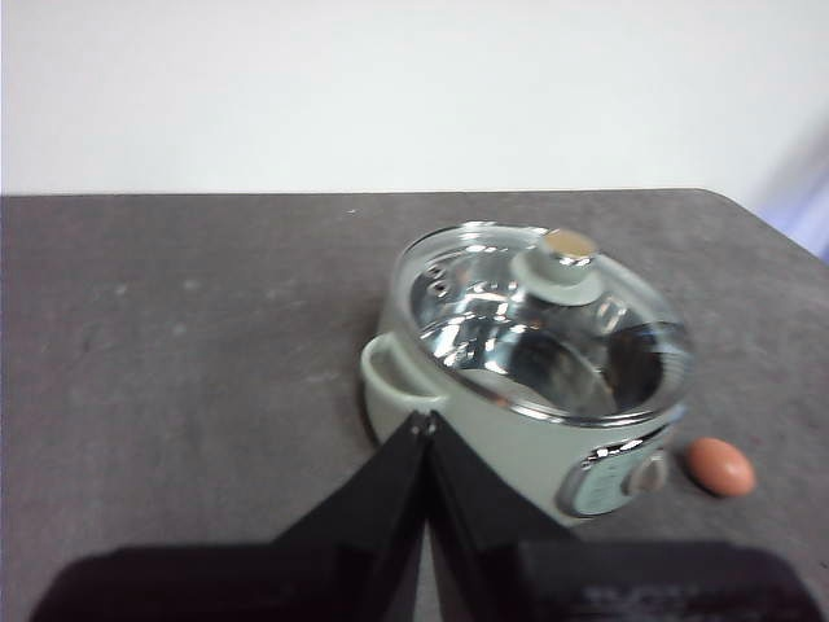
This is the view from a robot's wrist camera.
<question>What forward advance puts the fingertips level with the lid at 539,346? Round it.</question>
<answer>About 38 cm.</answer>
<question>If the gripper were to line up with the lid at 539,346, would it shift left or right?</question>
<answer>Right!</answer>
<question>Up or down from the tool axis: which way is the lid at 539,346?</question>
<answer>Down.</answer>
